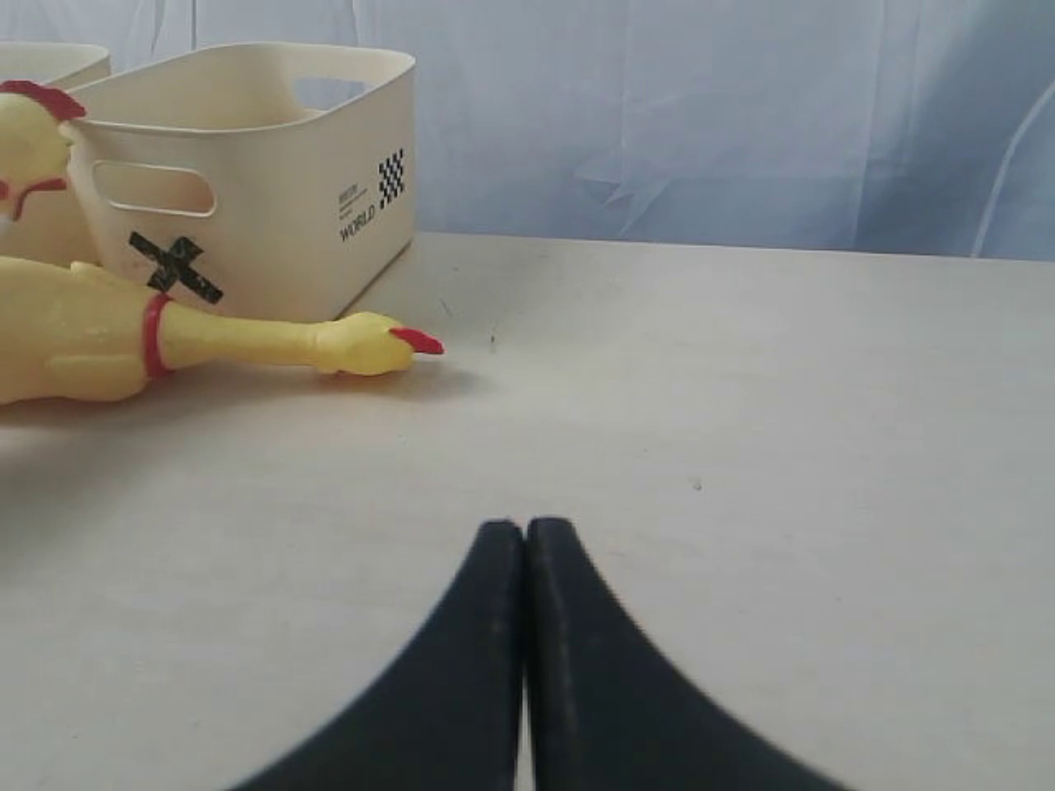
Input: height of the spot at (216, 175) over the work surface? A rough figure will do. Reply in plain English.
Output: It's 122 mm up.
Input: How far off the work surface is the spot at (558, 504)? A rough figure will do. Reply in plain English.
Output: Its height is 0 mm.
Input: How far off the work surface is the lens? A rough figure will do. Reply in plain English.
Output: The camera is at 275 mm.
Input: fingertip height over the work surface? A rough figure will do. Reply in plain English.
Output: I'd estimate 185 mm.
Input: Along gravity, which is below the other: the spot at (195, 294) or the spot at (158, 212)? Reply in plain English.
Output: It's the spot at (195, 294).
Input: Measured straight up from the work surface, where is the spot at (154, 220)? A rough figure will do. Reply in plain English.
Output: Its height is 88 mm.
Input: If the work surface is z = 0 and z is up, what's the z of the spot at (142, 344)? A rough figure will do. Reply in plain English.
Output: It's 42 mm up.
